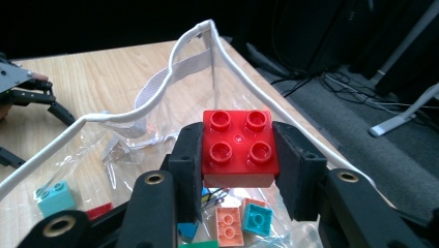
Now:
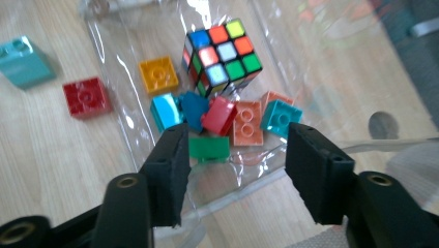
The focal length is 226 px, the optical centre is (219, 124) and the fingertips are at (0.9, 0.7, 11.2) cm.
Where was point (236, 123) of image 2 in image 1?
[219, 227]
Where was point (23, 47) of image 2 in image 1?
[60, 187]
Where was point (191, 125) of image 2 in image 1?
[184, 234]
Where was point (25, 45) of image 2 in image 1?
[62, 186]
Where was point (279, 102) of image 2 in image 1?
[251, 205]
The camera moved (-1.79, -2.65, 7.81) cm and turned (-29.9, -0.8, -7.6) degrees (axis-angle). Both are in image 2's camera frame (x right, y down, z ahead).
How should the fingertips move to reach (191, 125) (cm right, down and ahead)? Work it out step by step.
Same point in image 1: (184, 234)
Lens distortion: small
Without the rotation = (184, 234) rotated by (29.9, 0.8, 7.6) degrees = (185, 104)
Shift in y = 104 − 125 = -21 px
Pixels from centre = 104 − 124 = -20 px
Depth = (focal length × move down − pixels from centre × move ahead) ÷ shift = (226 × (-2.65) − (-20) × 7.81) ÷ (-21) = (-598.9 − (-156.2)) ÷ (-21) = -442.7 ÷ (-21) = 21.1 cm
Right of the camera = (x − centre x) × depth ÷ focal length = (191 − 219) × 21.1 ÷ 226 = -2.6 cm
Down from the camera = (y − centre y) × depth ÷ focal length = (125 − 124) × 21.1 ÷ 226 = 0.1 cm
Offset = (right, down, depth) − fingertips = (-2.6, 0.1, 21.1) − (0.9, 0.7, 11.2) = (-3.5, -0.6, 9.9) cm
Between the fingers? no
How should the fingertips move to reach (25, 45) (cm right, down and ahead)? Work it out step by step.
Same point in image 1: (62, 186)
Lens distortion: small
Without the rotation = (62, 186) rotated by (29.9, 0.8, 7.6) degrees = (65, 44)
Shift in x = 65 − 25 = 40 px
Pixels from centre = 65 − 219 = -154 px
Depth = (focal length × move right − pixels from centre × move ahead) ÷ shift = (226 × (-1.79) − (-154) × 7.81) ÷ 40 = (-404.54 − (-1202.74)) ÷ 40 = 798.2 ÷ 40 = 20.0 cm
Right of the camera = (x − centre x) × depth ÷ focal length = (25 − 219) × 20.0 ÷ 226 = -17.2 cm
Down from the camera = (y − centre y) × depth ÷ focal length = (45 − 124) × 20.0 ÷ 226 = -7.0 cm
Offset = (right, down, depth) − fingertips = (-17.2, -7.0, 20.0) − (0.9, 0.7, 11.2) = (-18.1, -7.7, 8.8) cm
Between the fingers? no
